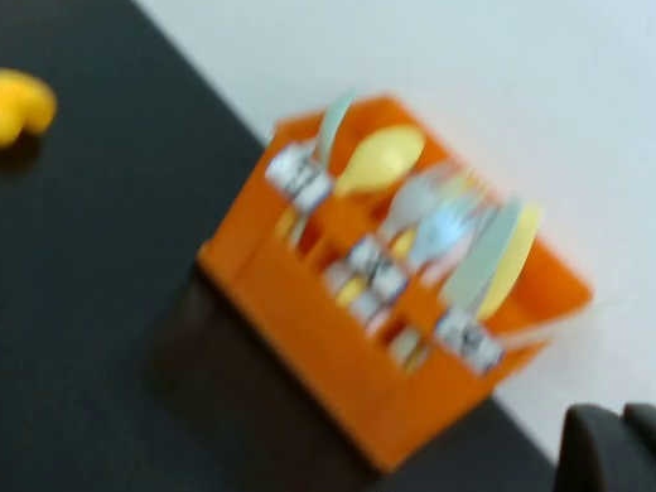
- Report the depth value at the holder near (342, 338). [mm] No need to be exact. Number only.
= 467
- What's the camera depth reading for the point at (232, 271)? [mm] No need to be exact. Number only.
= 497
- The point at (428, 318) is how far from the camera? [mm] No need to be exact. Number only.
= 414
